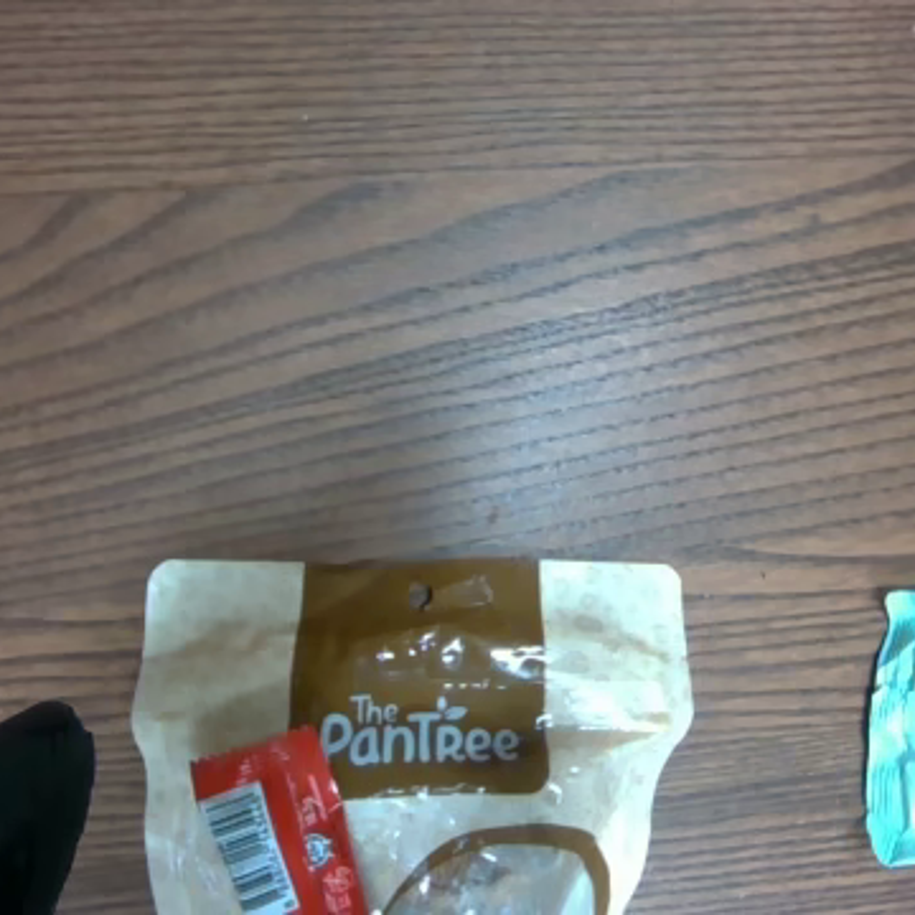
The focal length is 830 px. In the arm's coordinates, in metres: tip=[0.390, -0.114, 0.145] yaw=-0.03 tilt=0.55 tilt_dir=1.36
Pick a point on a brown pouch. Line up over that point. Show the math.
Brown pouch: at (415, 687)
Where the gripper would land: (457, 618)
Gap right in the picture ≈ -0.011 m
Gap up in the picture ≈ -0.018 m
Picture right, in the arm's axes = (cos(yaw), sin(yaw)) = (cos(-0.03), sin(-0.03)) = (1.000, -0.030)
Picture up, in the arm's axes = (-sin(yaw), cos(yaw)) = (0.030, 1.000)
Move = gap right × picture right + gap up × picture up = -0.011 × (1.000, -0.030) + (-0.018) × (0.030, 1.000) = (-0.012, -0.018) m
Goal = tip + move = (0.390, -0.114) + (-0.012, -0.018) = (0.378, -0.132) m
Distance to move = √((-0.012)² + (-0.018)²) = 0.022 m
Lined up before moving (within 0.02 m)? 0.022 ≥ 0.02, so no
